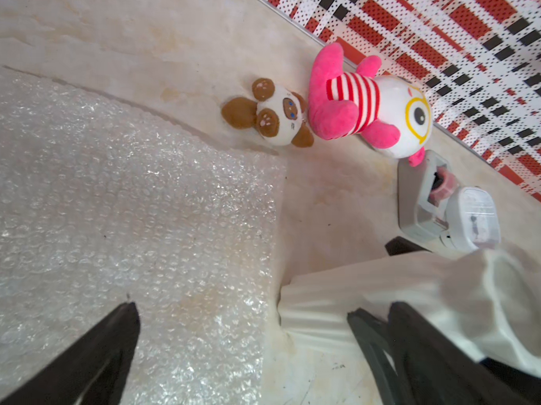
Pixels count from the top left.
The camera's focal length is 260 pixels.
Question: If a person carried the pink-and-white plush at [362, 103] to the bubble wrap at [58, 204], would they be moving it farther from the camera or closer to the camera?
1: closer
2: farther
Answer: 1

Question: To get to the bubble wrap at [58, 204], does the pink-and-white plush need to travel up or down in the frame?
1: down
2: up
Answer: 1

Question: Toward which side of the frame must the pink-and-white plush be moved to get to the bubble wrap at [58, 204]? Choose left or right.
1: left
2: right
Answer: 1

